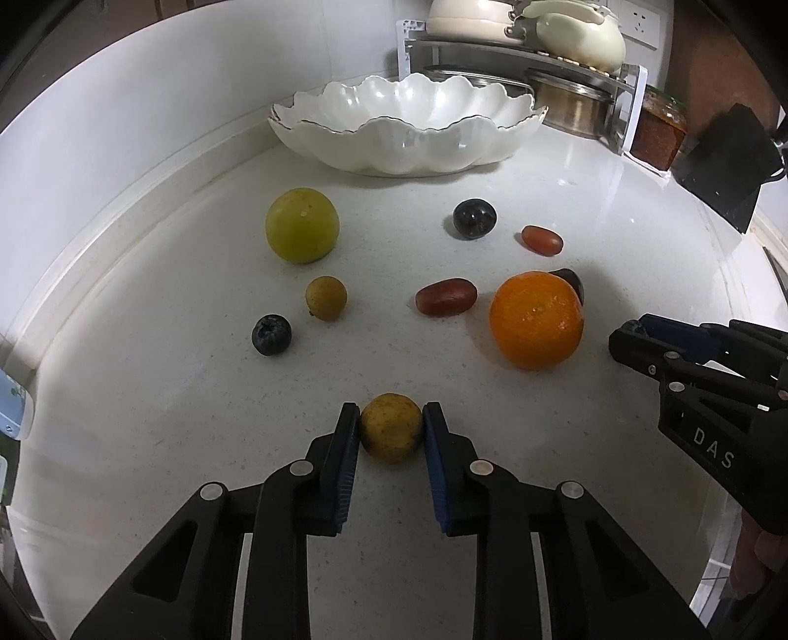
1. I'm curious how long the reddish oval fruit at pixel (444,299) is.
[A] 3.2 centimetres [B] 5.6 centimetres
A
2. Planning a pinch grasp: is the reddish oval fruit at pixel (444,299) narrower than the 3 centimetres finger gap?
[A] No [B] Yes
B
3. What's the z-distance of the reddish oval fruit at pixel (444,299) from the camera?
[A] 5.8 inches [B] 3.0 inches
A
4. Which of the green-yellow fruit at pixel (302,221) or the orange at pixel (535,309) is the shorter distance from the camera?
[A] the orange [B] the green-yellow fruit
A
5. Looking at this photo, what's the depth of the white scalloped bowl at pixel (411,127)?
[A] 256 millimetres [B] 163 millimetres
B
